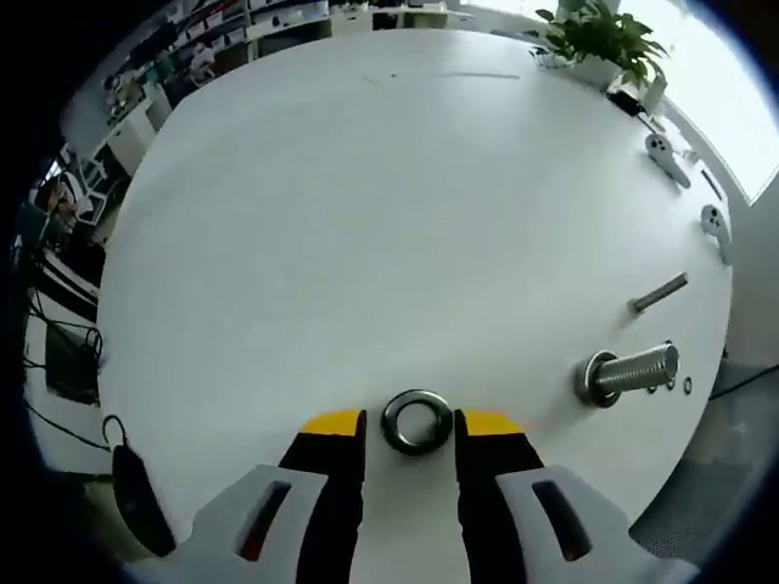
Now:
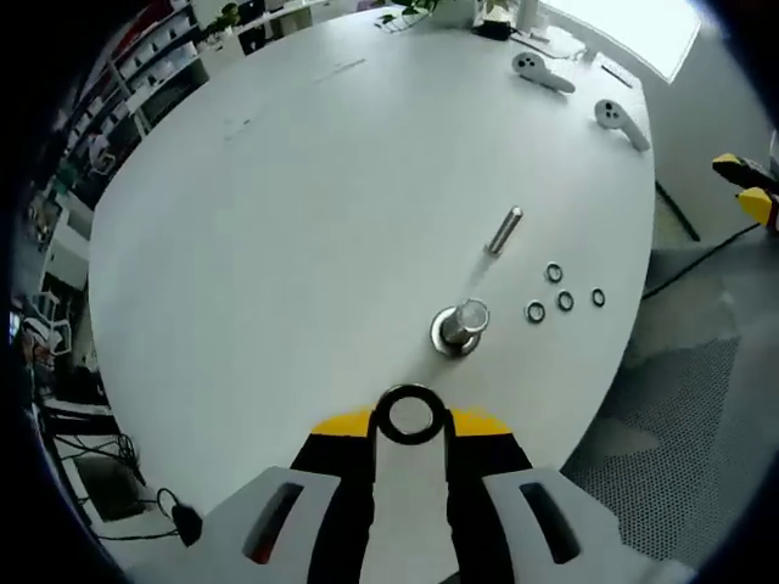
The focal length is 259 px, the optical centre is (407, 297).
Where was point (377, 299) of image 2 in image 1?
[529, 314]
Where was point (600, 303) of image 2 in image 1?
[688, 391]
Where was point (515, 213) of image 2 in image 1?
[684, 278]
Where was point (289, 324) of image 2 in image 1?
[404, 300]
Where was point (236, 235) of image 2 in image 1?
[355, 169]
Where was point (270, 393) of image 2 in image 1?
[336, 385]
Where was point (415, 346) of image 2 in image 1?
[555, 384]
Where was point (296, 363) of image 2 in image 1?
[397, 356]
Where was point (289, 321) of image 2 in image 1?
[405, 296]
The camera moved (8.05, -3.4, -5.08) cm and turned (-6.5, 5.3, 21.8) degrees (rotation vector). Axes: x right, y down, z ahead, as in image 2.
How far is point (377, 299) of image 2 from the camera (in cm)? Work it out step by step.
Same point in image 1: (529, 314)
Lens distortion: too large to triangulate
Depth ~ 20.4 cm
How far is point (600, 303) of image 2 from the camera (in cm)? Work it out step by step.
Same point in image 1: (688, 391)
Lens distortion: too large to triangulate
Depth ~ 20.1 cm
